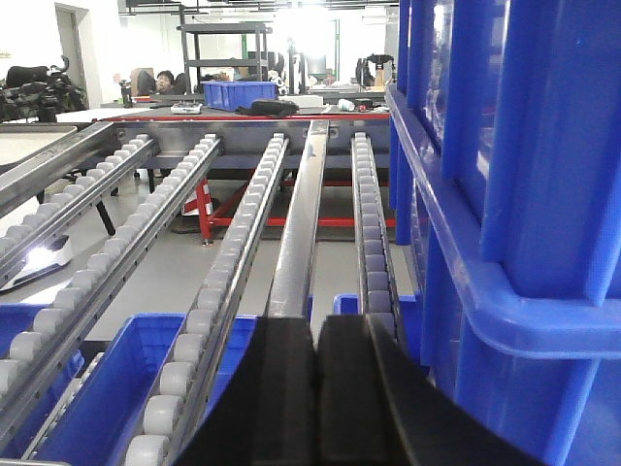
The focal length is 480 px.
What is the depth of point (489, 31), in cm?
25.4
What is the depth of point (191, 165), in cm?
91.0
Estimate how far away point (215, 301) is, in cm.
49.9
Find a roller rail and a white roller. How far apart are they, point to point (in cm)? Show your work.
Roller rail: pixel (40, 351), depth: about 45.2 cm
White roller: pixel (147, 450), depth: about 33.5 cm
Gap in the image plane: about 14.6 cm
Depth gap = 45.2 - 33.5 = 11.7 cm
Total distance = sqrt(gap in the image plane^2 + depth gap^2) = sqrt(14.6^2 + 11.7^2) = 18.7 cm
